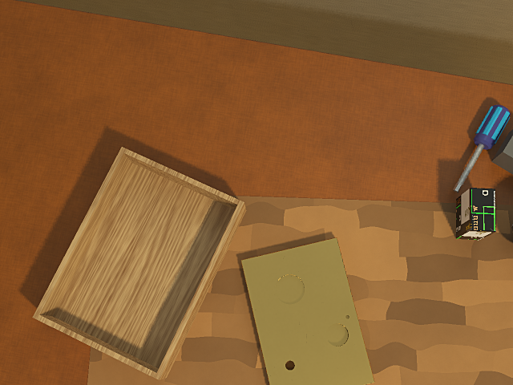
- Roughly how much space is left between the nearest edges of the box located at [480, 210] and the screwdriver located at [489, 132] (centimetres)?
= 0.6
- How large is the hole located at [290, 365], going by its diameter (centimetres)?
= 1.1
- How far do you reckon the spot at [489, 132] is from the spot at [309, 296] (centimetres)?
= 29.8
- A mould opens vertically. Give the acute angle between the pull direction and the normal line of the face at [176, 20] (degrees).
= 90
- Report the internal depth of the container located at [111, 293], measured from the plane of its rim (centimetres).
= 4.6
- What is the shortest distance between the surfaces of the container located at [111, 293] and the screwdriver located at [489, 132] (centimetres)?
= 25.4
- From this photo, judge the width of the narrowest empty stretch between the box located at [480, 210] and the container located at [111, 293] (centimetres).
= 25.8
